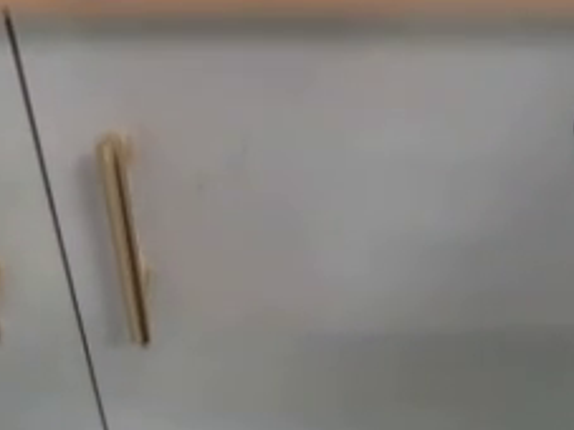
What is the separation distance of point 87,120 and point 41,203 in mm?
62

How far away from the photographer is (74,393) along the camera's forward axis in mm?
528

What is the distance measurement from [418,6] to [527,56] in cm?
6.0

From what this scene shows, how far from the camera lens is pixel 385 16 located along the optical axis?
30.0 centimetres

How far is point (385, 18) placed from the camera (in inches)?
11.82

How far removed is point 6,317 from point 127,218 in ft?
0.414

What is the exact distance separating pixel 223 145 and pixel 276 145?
23 millimetres

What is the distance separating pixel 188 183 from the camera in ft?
1.213

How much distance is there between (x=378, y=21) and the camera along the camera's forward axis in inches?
11.85

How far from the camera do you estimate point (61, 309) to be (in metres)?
0.449

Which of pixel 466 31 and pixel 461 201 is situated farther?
pixel 461 201

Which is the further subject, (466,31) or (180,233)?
(180,233)

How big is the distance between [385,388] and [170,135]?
266mm

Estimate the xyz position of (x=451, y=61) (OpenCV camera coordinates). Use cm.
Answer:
(6.2, -6.0, 32.1)

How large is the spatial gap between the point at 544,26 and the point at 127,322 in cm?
27.0

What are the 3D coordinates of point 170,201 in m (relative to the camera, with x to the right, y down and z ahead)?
(-0.054, -0.007, 0.379)

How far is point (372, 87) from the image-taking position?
33.0 cm

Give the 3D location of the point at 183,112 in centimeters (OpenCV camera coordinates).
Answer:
(-4.3, -4.2, 33.3)

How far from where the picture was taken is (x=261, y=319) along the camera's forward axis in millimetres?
465

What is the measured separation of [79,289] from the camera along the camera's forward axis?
1.421 feet
